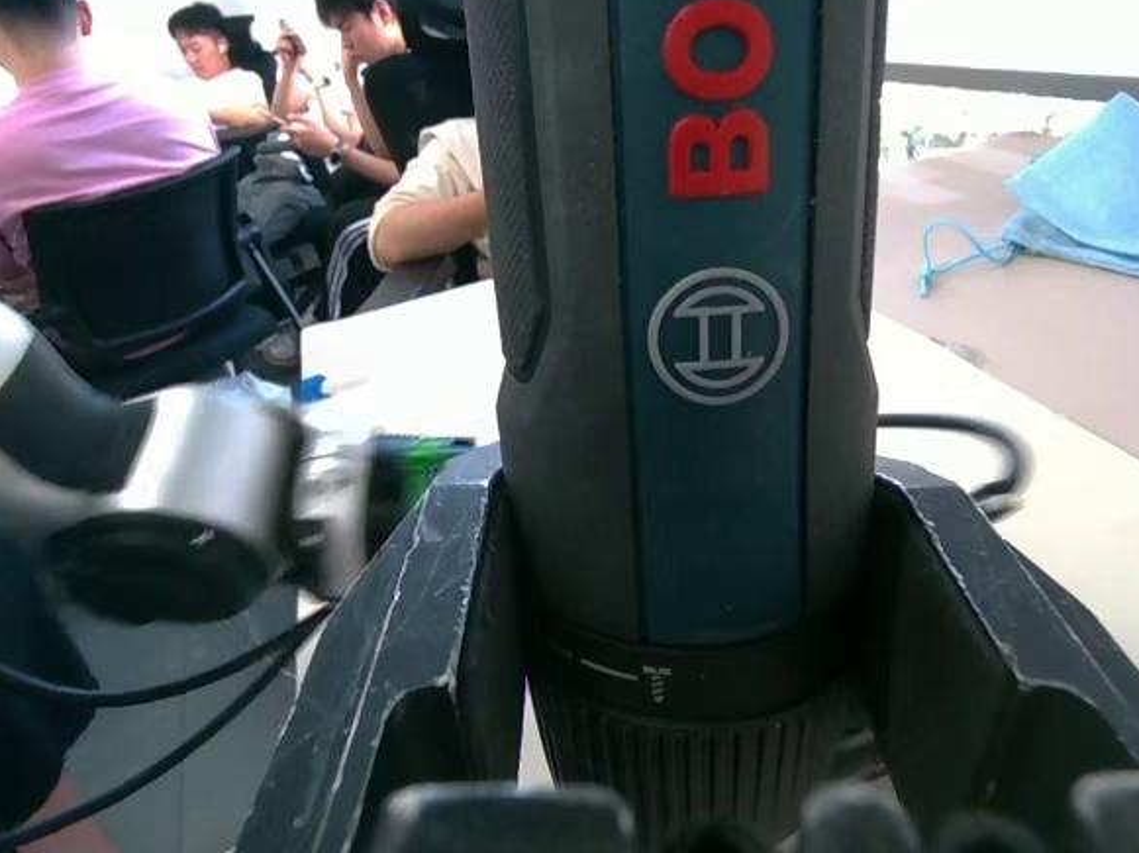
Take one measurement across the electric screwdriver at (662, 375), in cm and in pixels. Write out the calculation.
Physical span ≈ 3.2 cm
Endpoints: (506, 375), (871, 375)
Span in the image = 871 - 506 = 365 px
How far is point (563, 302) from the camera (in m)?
0.064
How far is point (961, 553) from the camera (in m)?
0.065
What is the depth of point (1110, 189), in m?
0.538
